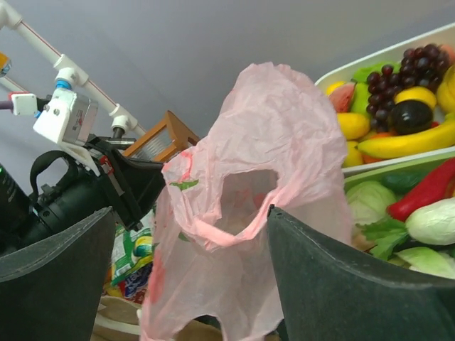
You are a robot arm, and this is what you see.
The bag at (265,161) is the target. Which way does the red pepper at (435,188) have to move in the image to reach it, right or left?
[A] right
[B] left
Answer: B
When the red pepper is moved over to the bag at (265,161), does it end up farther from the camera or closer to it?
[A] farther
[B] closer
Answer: B
